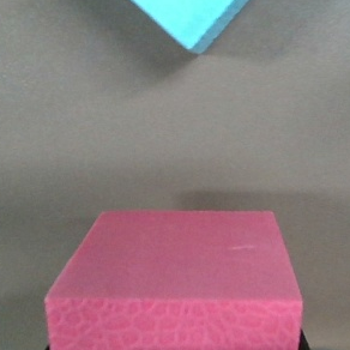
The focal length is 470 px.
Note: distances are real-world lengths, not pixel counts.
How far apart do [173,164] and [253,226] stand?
6.2 centimetres

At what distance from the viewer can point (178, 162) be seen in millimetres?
204

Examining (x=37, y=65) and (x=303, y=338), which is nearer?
(x=303, y=338)

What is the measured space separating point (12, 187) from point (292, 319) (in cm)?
15.0

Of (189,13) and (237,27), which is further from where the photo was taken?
(237,27)

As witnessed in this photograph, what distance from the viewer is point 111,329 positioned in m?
0.112

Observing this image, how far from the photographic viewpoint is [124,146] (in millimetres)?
205

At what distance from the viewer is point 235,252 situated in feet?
0.438

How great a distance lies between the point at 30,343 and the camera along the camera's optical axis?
0.766 feet

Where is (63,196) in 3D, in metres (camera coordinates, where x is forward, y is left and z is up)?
(0.214, 0.050, -0.009)

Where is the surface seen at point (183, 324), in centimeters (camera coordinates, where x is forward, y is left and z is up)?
(11.1, -0.2, -3.5)

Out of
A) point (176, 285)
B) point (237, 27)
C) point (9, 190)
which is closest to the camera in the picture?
point (176, 285)

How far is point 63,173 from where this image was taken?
0.212 m

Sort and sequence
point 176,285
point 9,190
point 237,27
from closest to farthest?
point 176,285, point 237,27, point 9,190

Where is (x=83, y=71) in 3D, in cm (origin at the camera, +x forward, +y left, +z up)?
(20.0, 3.9, 4.5)

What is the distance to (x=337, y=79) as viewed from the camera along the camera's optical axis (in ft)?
0.618

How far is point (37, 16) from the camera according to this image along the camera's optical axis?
0.198 metres

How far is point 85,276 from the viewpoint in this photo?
12.1 cm

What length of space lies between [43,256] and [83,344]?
0.115 meters

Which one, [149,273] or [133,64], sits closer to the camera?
[149,273]

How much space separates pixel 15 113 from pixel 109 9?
0.204ft

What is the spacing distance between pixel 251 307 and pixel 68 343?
1.73 inches
